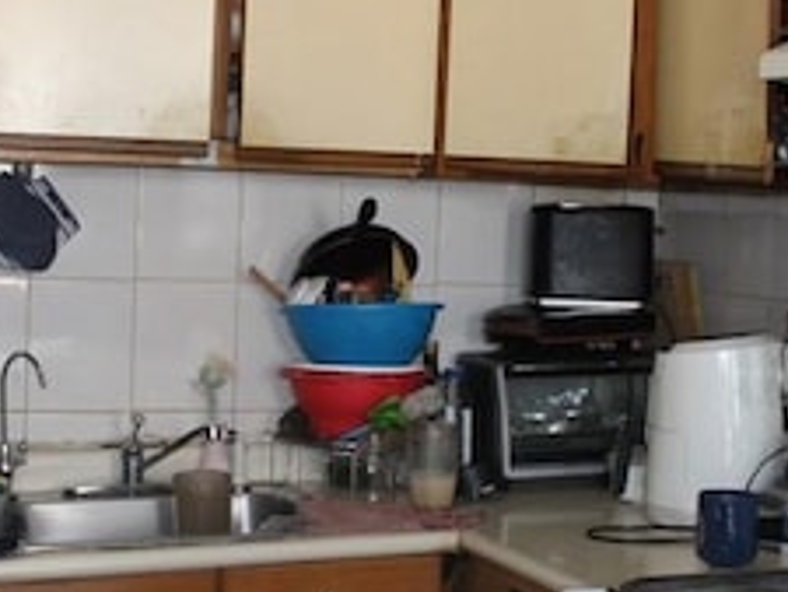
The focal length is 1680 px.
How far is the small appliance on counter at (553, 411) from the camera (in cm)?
307.0
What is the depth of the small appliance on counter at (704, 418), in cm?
273.2
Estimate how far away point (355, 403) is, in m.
3.10
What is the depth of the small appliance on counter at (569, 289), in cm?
320.5
